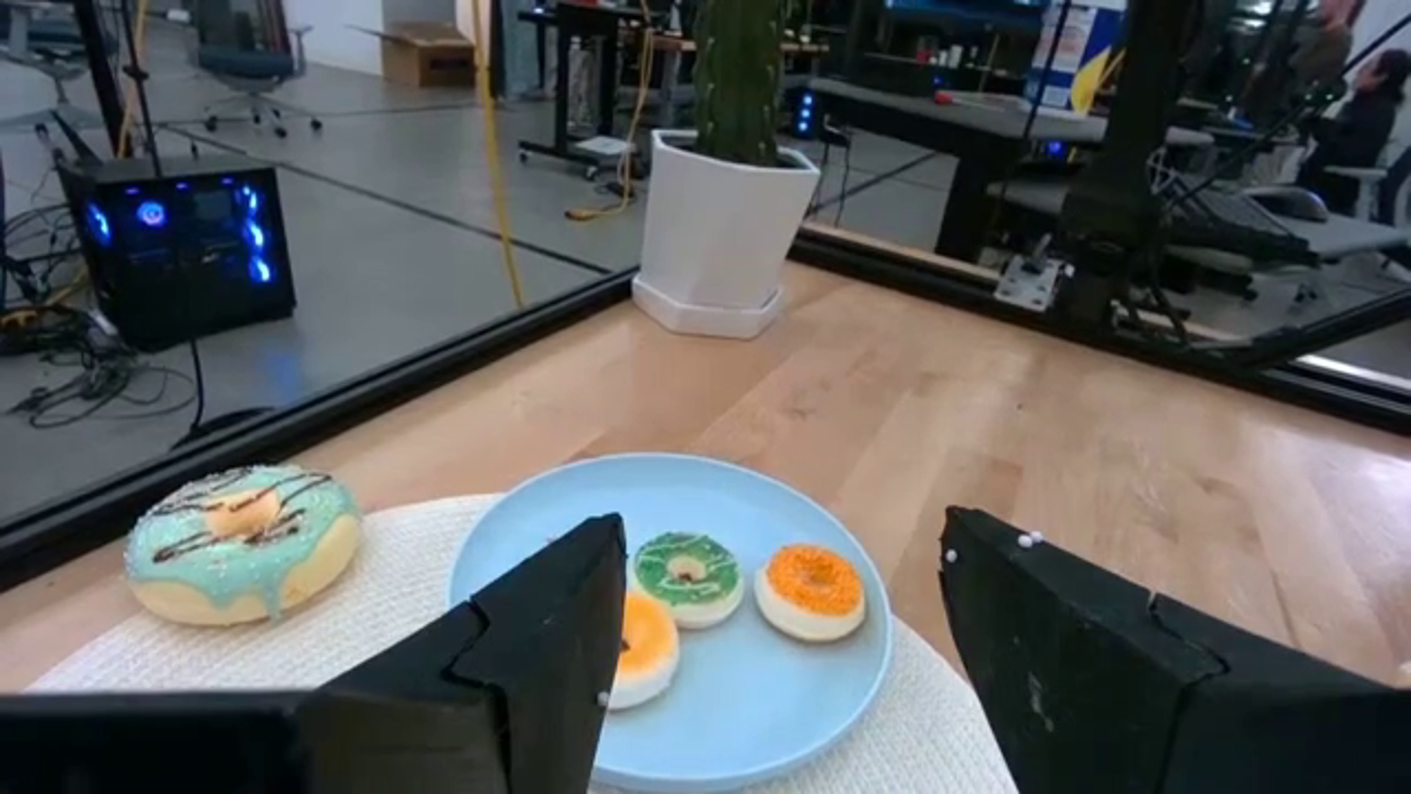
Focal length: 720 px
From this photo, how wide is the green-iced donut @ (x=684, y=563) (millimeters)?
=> 50 mm.
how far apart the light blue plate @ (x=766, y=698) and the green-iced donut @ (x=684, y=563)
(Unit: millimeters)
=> 68 mm.
